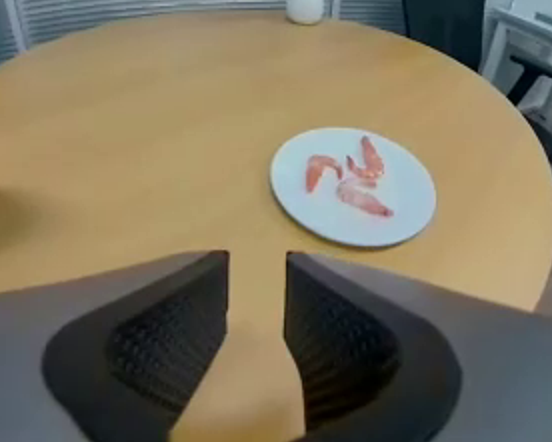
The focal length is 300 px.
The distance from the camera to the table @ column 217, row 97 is 15 inches.
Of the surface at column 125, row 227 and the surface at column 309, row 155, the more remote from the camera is the surface at column 309, row 155.
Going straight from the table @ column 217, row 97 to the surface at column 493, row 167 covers 14 inches.
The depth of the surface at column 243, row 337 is 8 inches.
